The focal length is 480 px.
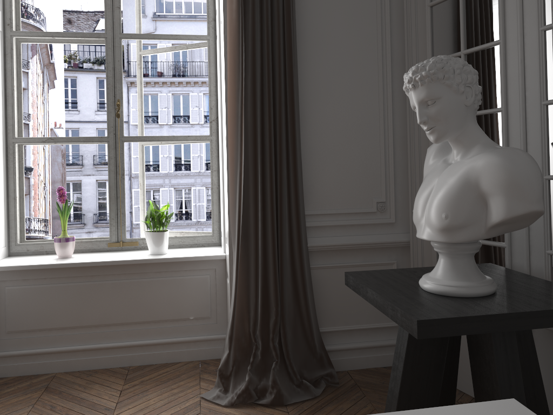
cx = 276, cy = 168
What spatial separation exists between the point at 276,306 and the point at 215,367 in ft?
2.32

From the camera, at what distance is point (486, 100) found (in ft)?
7.98

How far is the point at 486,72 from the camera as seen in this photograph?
7.96 ft

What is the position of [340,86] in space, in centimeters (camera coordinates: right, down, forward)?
(40, -51, 297)

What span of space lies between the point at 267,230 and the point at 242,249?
0.18 meters

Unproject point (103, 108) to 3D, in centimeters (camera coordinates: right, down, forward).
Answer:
(-221, -76, 610)

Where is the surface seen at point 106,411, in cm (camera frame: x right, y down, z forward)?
(-89, 126, 249)

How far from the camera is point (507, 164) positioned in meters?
1.62

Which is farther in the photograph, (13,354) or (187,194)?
(187,194)

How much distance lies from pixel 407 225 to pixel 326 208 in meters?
0.54

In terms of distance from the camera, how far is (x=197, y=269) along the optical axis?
316cm

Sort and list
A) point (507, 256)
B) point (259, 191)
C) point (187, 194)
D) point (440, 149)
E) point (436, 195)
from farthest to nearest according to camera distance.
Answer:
point (187, 194), point (259, 191), point (507, 256), point (440, 149), point (436, 195)

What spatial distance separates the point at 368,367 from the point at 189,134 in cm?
412

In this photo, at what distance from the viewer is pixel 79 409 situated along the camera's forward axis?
2.52m

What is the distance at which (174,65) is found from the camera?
629cm

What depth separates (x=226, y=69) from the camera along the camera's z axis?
285cm

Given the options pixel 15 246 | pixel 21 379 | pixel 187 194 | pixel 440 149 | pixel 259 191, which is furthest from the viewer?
pixel 187 194

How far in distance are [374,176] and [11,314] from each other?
7.95 ft

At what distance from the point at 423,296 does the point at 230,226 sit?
4.44 ft

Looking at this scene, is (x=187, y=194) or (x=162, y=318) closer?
(x=162, y=318)

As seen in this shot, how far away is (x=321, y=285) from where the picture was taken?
2928mm

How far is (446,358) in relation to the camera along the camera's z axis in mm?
2052
